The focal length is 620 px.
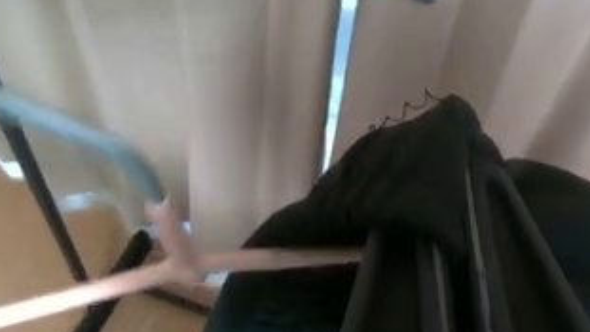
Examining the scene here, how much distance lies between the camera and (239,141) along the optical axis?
105.5 cm

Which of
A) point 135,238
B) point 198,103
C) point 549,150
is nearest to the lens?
point 549,150

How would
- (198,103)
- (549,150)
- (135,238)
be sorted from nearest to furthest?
(549,150)
(198,103)
(135,238)

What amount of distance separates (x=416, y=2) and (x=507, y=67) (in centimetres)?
12.5

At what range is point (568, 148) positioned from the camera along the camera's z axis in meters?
0.755

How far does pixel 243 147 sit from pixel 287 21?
329mm

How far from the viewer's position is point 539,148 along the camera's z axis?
801 millimetres

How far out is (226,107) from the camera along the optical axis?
0.990 m

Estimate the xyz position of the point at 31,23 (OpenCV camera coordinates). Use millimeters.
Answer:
(-390, -213, 1010)

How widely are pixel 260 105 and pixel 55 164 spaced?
640 mm

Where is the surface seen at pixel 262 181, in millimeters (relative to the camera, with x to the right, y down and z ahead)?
(-51, 29, 1131)

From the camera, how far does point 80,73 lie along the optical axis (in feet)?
3.523

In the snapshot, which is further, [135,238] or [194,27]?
[135,238]

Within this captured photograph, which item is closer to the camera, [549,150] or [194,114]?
[549,150]

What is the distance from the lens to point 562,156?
77.2 cm

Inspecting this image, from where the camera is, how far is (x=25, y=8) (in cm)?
98.3

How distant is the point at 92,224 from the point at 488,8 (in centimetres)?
111.8

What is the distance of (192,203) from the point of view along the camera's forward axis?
120.8 cm

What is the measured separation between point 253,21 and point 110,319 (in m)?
0.802

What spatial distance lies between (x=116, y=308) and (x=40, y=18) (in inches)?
24.97

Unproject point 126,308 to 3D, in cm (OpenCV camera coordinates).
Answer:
(-34.8, 30.4, 135.1)

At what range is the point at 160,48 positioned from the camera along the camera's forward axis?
925 mm

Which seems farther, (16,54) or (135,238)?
(135,238)
